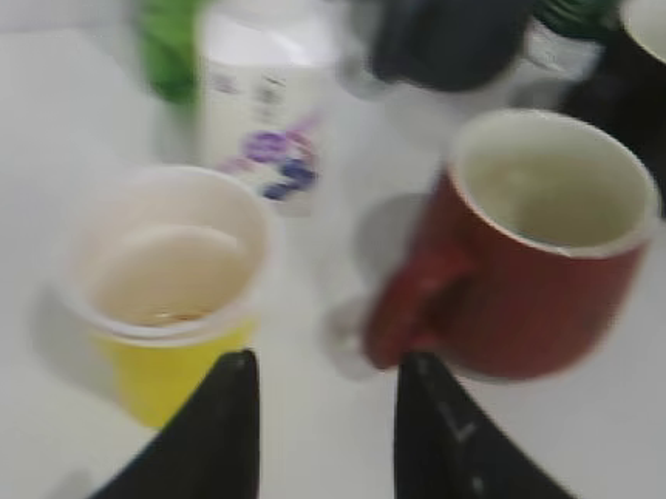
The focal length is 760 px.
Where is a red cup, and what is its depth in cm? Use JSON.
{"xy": [530, 252], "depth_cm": 26.1}
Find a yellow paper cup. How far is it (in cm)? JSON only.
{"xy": [169, 289], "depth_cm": 28.5}
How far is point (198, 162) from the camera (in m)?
0.39
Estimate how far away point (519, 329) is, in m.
0.28
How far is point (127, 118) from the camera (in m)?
0.41
